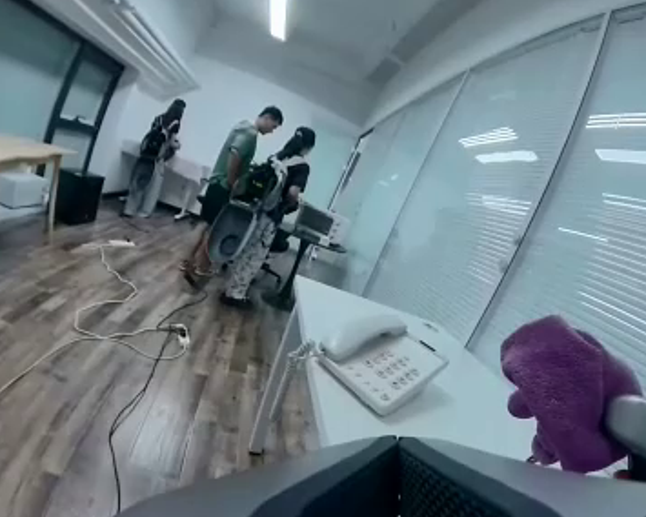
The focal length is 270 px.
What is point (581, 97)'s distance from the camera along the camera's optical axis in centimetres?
68.7

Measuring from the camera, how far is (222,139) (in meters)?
4.474

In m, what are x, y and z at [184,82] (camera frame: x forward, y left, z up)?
(4.072, 2.270, 2.757)

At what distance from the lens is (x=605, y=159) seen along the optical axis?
563 mm

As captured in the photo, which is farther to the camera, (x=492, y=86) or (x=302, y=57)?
(x=302, y=57)

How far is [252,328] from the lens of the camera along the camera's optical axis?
211.4 centimetres

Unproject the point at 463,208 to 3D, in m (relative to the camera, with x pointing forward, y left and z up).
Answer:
(1.192, -0.646, 0.256)

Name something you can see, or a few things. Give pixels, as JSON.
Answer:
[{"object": "people", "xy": [239, 193]}]

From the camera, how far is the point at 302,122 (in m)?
4.594

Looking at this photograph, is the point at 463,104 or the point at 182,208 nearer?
the point at 463,104

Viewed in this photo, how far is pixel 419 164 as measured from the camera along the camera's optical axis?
1858 millimetres

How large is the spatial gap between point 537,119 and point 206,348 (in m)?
2.120

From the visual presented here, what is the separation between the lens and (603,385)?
0.078 meters

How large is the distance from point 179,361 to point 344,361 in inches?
54.65

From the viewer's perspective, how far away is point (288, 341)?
2.996 feet

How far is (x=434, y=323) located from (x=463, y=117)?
53.13 inches

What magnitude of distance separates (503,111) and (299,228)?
195.1 centimetres

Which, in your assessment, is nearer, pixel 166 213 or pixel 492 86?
pixel 492 86
